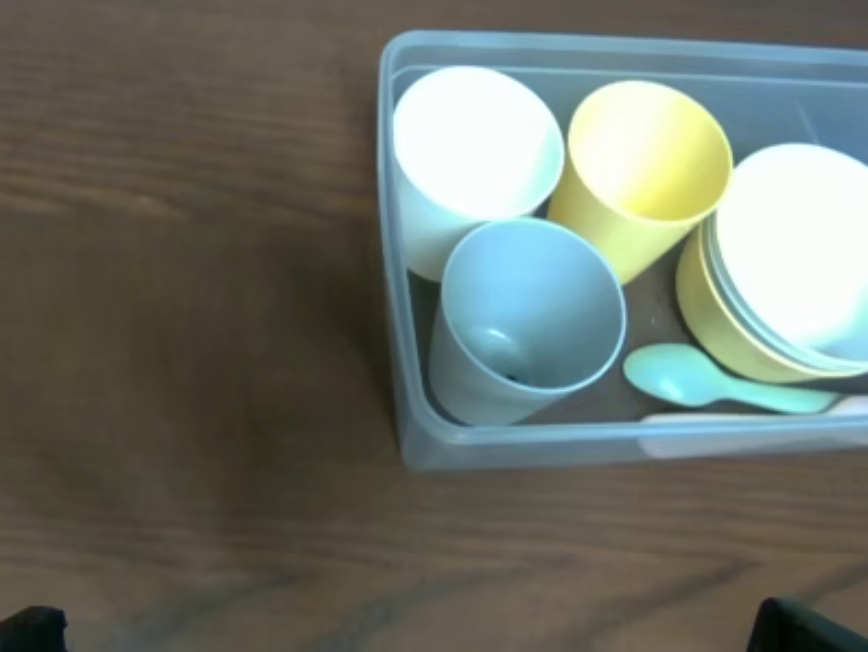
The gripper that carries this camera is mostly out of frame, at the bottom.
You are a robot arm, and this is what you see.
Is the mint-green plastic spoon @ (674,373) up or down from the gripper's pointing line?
It's down.

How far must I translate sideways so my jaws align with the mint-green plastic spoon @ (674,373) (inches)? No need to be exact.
Looks like 6in right.

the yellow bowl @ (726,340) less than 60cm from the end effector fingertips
Yes

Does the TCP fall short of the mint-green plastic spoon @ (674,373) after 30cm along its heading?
No

